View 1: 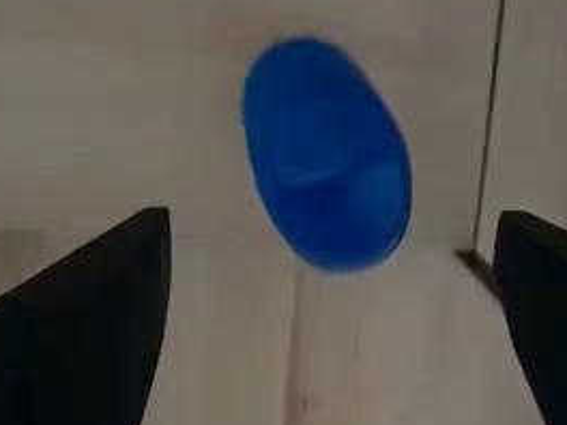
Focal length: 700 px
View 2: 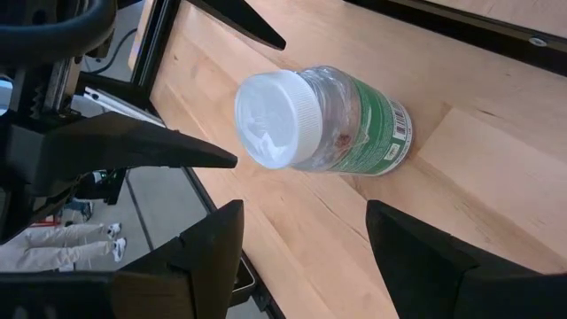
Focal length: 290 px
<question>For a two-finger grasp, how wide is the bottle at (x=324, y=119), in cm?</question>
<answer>5.7</answer>
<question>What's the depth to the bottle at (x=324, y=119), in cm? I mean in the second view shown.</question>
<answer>13.9</answer>
